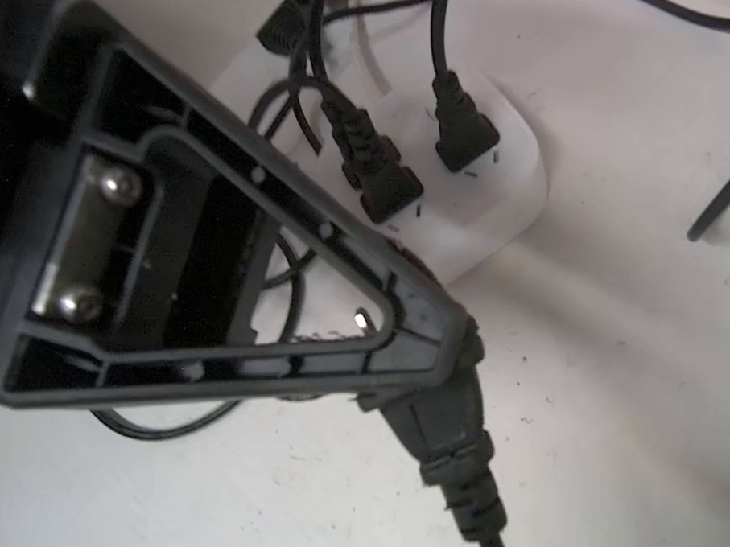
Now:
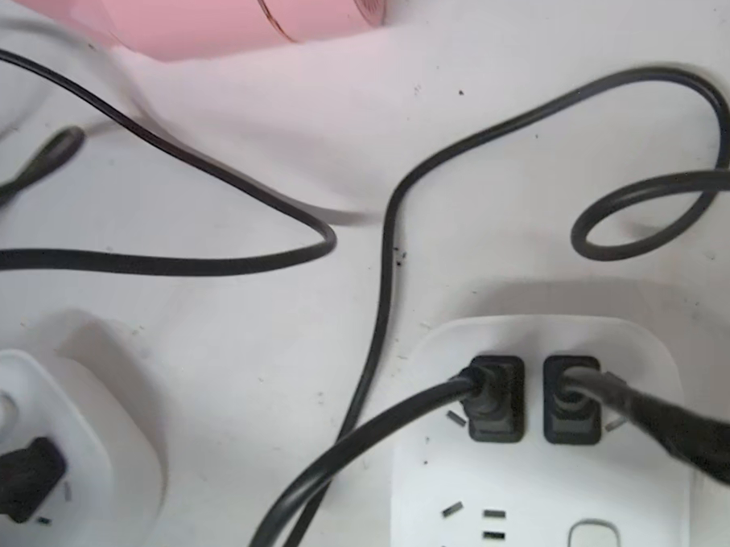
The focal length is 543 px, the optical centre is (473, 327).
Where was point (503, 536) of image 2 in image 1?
out of view
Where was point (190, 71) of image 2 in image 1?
out of view
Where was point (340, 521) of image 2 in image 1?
[720, 252]
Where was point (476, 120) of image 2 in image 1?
out of view
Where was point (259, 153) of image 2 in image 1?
out of view
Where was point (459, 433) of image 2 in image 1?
out of view
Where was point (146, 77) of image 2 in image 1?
out of view
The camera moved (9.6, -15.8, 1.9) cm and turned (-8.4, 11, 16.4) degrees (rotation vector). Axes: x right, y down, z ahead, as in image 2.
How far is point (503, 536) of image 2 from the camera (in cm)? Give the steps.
Match in image 1: out of view, so can't triangulate
Depth ≈ 17.7 cm
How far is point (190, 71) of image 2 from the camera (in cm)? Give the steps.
Match in image 1: out of view, so can't triangulate
Depth ≈ 27.9 cm
